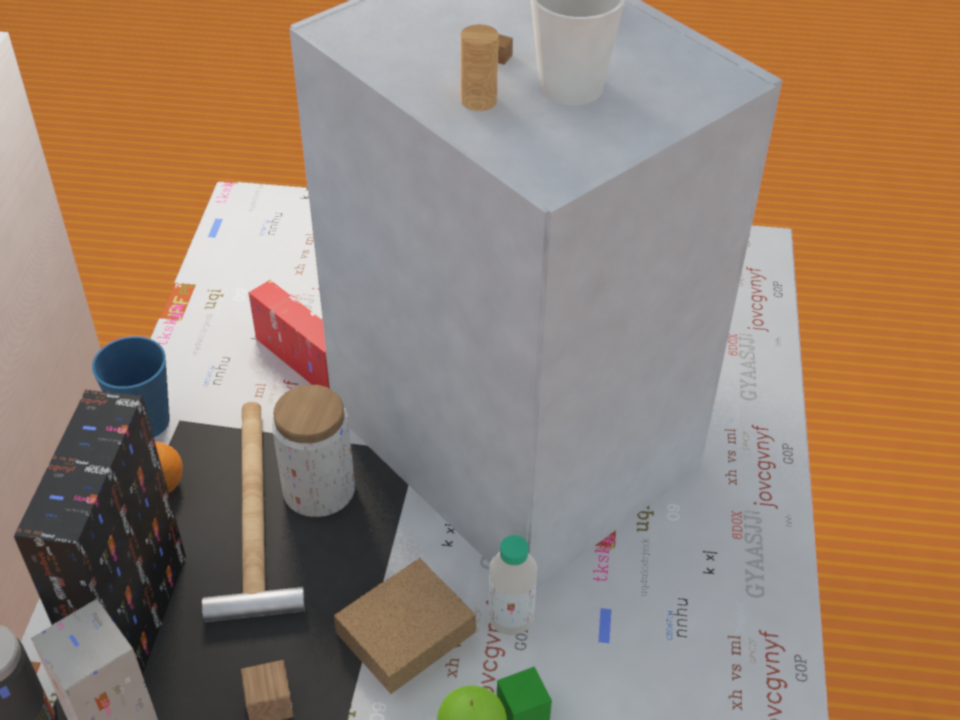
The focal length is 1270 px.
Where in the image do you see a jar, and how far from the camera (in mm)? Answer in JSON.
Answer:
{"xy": [313, 450], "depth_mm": 1422}

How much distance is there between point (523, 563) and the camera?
1.334m

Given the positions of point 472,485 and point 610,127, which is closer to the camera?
point 610,127

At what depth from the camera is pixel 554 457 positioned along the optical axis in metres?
1.293

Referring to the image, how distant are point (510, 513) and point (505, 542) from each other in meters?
0.041

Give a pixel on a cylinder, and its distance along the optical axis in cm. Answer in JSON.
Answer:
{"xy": [479, 67], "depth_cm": 110.6}

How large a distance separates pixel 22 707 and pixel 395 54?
0.732 meters

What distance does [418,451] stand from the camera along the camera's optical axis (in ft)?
4.849

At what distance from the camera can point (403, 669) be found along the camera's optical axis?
1338 mm

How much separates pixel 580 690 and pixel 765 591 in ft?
0.827

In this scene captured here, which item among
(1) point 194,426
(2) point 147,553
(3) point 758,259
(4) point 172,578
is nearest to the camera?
(2) point 147,553

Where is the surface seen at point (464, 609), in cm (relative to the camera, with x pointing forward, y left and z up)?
(138.5, 1.7, -27.2)

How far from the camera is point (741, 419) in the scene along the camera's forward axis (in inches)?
64.15

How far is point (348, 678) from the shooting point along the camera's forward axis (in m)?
1.366

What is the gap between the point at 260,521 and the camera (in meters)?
1.484

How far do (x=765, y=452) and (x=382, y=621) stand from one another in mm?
539

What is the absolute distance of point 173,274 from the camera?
308.2cm

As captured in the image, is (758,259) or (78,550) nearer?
(78,550)

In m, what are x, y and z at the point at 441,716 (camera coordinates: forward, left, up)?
(1.281, 0.039, -0.360)
